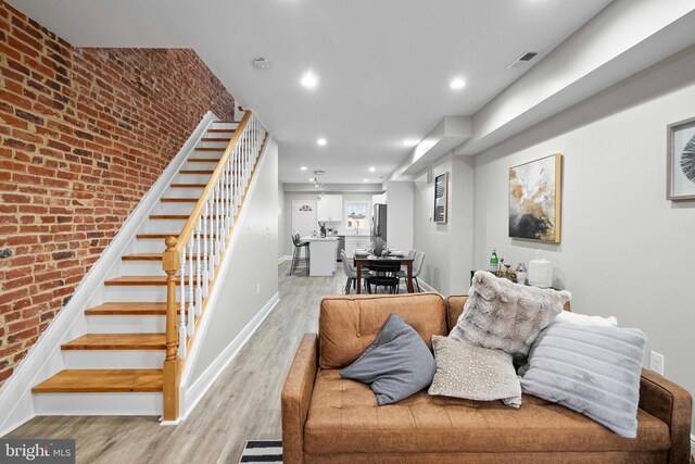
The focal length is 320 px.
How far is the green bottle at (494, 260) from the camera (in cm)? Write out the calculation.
Edges: (494, 249), (493, 273)
Physical size ≈ 28.1 cm
Size in the image = sqrt((494 - 493)^2 + (273 - 249)^2) = 24 px
Depth = focal length * physical size / size in the image = 320 * 28.1 / 24 = 374.7 cm
